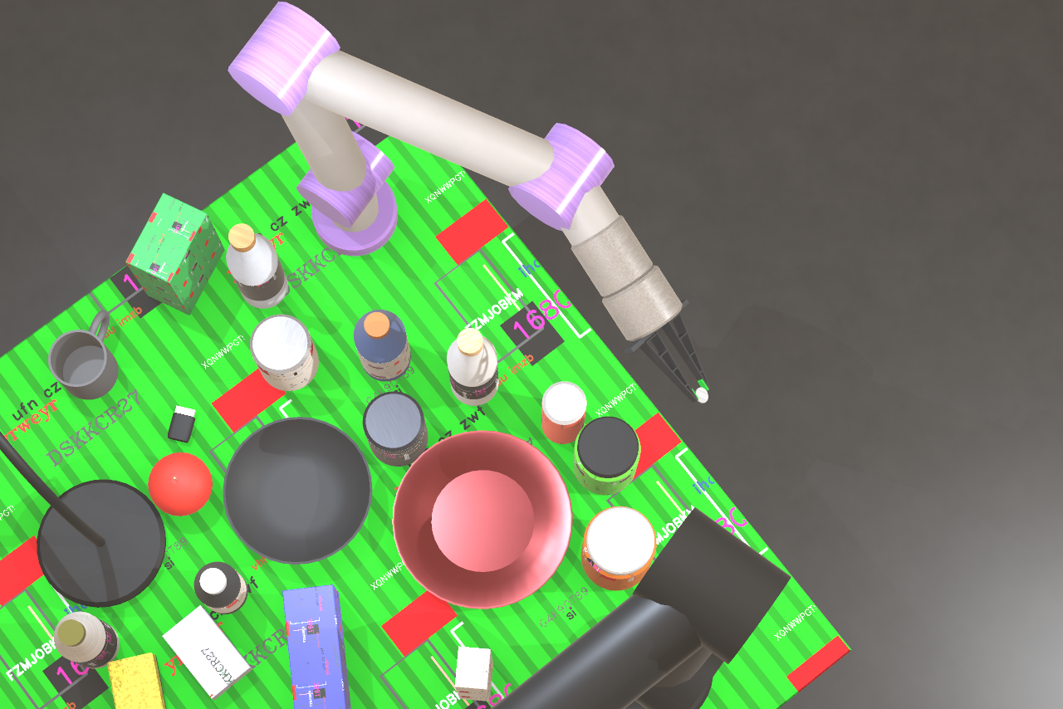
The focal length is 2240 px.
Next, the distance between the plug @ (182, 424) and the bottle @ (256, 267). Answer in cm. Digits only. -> 24
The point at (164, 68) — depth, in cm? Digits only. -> 354
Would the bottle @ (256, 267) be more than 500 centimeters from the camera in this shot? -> No
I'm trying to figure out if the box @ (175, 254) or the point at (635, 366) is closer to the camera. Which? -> box @ (175, 254)
